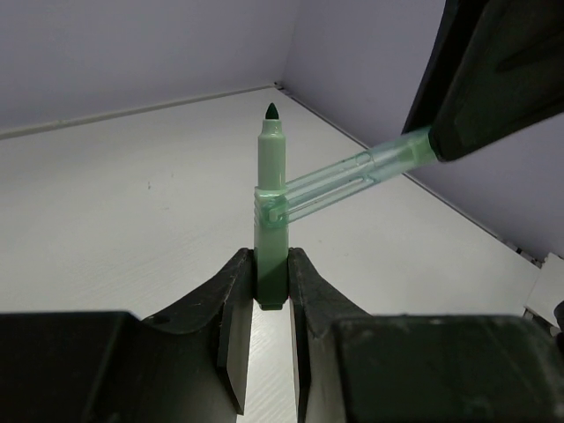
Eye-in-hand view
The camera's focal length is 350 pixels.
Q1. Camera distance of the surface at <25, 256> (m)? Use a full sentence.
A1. Measured from the camera, the surface at <25, 256> is 0.382 m away.

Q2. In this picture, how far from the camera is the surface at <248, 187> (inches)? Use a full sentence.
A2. Measured from the camera, the surface at <248, 187> is 22.2 in away.

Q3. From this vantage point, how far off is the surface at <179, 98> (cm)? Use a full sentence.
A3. In this image, the depth of the surface at <179, 98> is roughly 71.5 cm.

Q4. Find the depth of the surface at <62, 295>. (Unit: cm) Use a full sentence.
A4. The surface at <62, 295> lies at roughly 36.1 cm from the camera.

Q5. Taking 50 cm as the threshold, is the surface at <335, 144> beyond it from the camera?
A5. yes

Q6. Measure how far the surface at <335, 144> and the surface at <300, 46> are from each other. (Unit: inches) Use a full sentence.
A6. Measured in 3D, the distance from the surface at <335, 144> to the surface at <300, 46> is 11.8 in.

